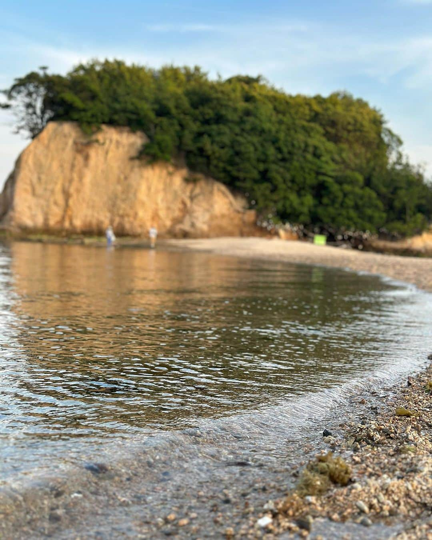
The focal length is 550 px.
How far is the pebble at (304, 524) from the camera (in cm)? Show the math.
Edge pixels: (295, 522), (312, 522)
True span ≈ 8.2 cm
Span in pixels = 312 - 295 = 17 px
Distance = focal length · true span / span in pixels = 550 · 8.2 / 17 = 265.3 cm
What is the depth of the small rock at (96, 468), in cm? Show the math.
Edge pixels: (84, 468), (108, 468)
True span ≈ 14.3 cm
Span in pixels = 108 - 84 = 24 px
Distance = focal length · true span / span in pixels = 550 · 14.3 / 24 = 327.7 cm
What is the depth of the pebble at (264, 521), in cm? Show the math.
Edge pixels: (257, 525), (272, 517)
True span ≈ 8.4 cm
Span in pixels = √((272 - 257)² + (525 - 517)²) = 17 px
Distance = focal length · true span / span in pixels = 550 · 8.4 / 17 = 271.8 cm
